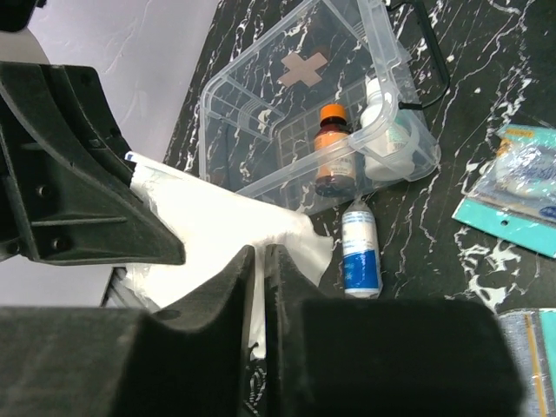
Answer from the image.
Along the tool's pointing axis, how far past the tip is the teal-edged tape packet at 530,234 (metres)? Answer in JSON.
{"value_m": 0.063}
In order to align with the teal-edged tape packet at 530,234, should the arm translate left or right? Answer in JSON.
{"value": "right"}
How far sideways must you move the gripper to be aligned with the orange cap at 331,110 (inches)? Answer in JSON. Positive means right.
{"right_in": 2.8}
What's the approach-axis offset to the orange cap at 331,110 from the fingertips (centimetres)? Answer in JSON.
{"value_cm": 24.6}
